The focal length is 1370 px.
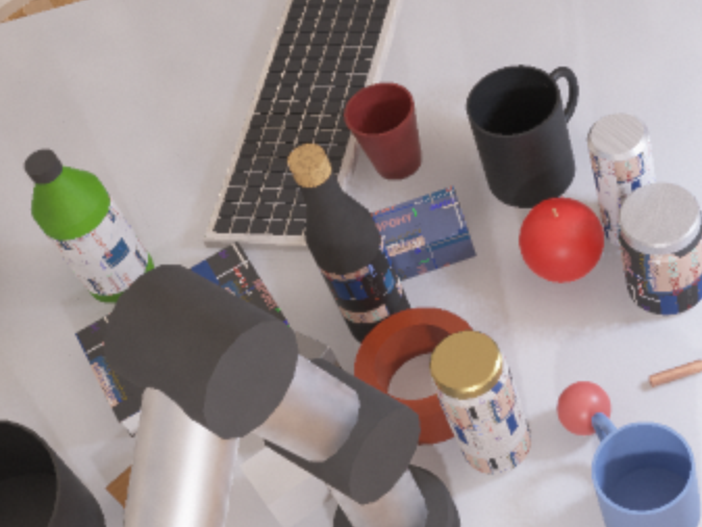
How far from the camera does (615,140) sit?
1.144 m

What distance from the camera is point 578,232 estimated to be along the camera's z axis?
3.890ft

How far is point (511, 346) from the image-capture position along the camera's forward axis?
3.978 feet

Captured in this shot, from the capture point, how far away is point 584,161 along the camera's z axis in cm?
131.3

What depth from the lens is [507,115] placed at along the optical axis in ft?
4.315

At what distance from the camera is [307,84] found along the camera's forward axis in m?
1.448

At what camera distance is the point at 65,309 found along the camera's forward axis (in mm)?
1378

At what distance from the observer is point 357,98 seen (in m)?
1.336

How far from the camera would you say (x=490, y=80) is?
1273mm
